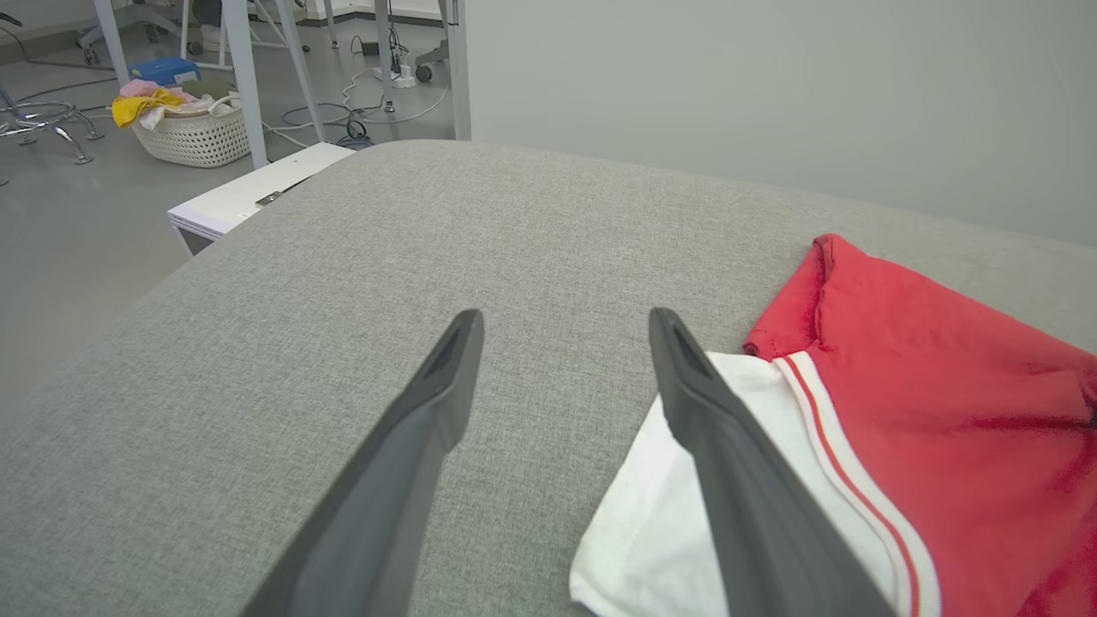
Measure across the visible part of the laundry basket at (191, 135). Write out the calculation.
Physical size ≈ 13.3 cm
Edge pixels: (186, 114), (199, 166)
Apparent size = √((199 - 186)² + (166 - 114)²) = 54 px
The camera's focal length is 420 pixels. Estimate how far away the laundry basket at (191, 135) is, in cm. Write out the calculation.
Distance = focal length · physical size / apparent size = 420 · 13.3 / 54 = 103.4 cm
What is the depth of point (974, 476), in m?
0.178
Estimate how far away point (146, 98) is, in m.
1.010
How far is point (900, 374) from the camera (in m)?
0.212
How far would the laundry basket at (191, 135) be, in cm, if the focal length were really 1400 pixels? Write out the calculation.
Distance = focal length · physical size / apparent size = 1400 · 13.3 / 54 = 344.8 cm
